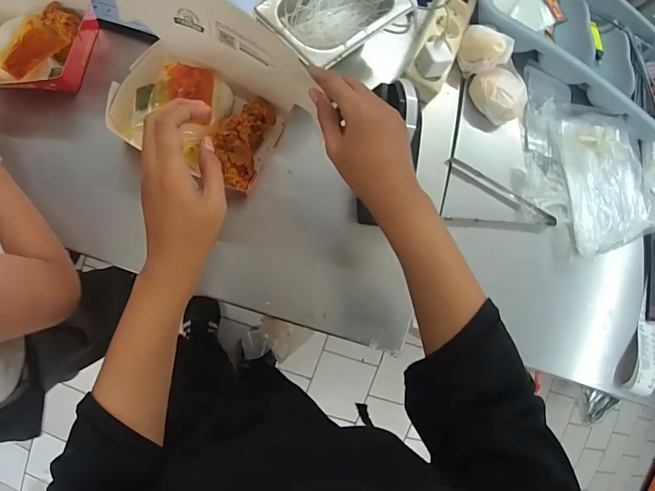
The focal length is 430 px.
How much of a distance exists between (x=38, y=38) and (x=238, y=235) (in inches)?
15.66

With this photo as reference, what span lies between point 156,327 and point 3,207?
9.26 inches

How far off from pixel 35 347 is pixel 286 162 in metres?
0.403

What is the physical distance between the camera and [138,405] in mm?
309

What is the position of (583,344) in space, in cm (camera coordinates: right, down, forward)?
(45.3, 15.9, 63.6)

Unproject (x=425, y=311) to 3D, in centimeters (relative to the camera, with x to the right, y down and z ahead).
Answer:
(8.8, 5.6, 37.3)

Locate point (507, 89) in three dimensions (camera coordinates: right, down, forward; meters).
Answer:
(0.273, -0.218, 0.562)

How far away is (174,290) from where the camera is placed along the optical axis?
1.038 ft

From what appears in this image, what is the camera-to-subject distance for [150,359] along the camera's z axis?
31.4cm

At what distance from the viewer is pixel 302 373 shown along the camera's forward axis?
1.355m

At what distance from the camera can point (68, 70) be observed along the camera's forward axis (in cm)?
42.8

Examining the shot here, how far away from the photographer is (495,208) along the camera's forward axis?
59.0 centimetres

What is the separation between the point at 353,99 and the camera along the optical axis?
1.183 ft

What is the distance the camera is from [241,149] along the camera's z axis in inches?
18.22

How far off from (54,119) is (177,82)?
0.678 ft

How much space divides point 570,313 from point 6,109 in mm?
929

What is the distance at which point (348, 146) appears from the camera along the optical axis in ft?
1.212
